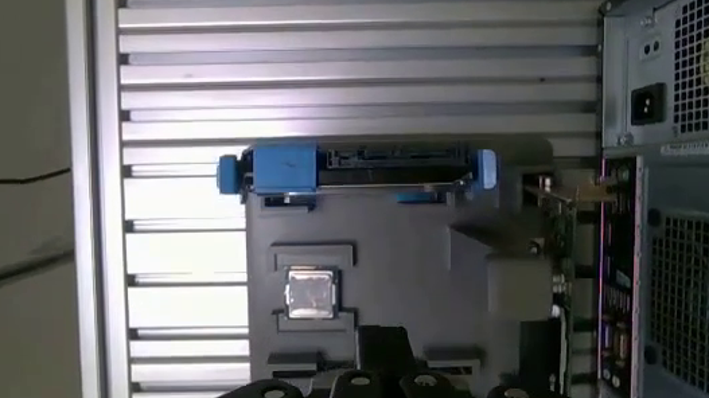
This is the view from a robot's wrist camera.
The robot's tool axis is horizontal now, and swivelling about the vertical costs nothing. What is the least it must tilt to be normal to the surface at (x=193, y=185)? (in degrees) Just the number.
90

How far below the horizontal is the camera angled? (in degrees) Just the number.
87

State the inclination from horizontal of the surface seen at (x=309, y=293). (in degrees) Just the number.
1

